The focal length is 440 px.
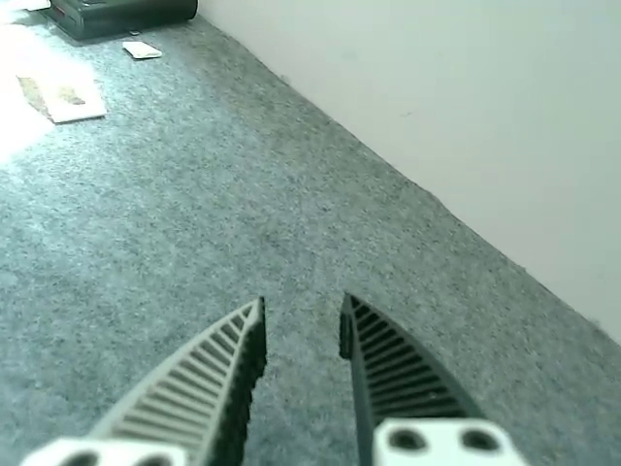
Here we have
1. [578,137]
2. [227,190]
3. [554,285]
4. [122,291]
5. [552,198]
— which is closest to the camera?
[122,291]

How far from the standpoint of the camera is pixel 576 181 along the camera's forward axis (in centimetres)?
36.5

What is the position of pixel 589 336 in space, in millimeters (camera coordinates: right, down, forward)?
(251, 92, 393)

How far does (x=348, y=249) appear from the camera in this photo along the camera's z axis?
1.088 feet

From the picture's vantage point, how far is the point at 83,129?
0.299 m

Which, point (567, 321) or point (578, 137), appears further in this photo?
point (567, 321)

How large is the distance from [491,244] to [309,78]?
0.248 metres

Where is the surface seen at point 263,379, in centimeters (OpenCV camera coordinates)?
(-2.4, 7.7, 23.3)

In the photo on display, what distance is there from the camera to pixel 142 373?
210mm

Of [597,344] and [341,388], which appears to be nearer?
[341,388]

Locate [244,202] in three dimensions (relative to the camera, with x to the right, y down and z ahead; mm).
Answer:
(-47, -23, 319)

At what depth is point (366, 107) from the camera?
436mm

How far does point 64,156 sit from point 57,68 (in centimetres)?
9.8

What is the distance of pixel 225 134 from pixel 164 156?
0.065 meters

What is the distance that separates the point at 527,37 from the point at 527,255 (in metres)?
0.191

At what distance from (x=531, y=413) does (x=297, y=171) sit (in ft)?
0.819

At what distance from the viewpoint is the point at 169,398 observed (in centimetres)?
8.8

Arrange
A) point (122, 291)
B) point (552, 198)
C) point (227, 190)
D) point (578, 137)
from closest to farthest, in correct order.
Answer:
1. point (122, 291)
2. point (227, 190)
3. point (578, 137)
4. point (552, 198)

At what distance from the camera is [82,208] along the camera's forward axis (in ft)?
0.844

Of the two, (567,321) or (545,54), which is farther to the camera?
(567,321)

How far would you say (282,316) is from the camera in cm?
26.5

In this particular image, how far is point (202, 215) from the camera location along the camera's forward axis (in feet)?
0.963

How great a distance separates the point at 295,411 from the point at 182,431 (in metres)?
0.160
